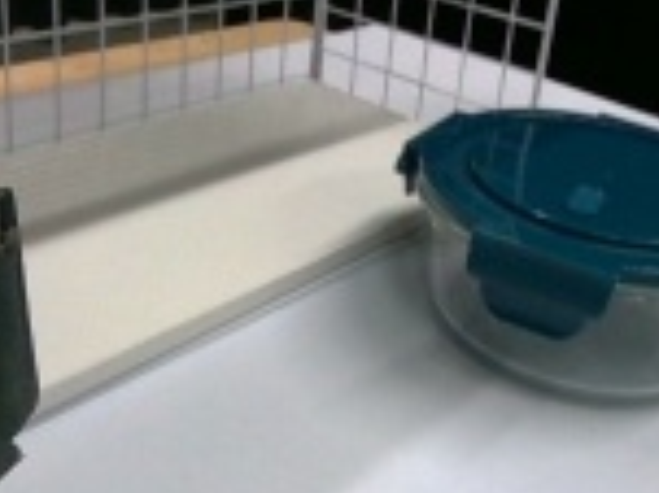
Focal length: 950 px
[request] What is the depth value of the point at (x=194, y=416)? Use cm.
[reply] 32 cm
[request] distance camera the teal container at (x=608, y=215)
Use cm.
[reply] 34 cm
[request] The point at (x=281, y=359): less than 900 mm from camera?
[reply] Yes
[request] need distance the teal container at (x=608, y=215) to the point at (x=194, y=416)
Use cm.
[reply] 16 cm
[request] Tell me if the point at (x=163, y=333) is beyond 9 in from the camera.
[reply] Yes
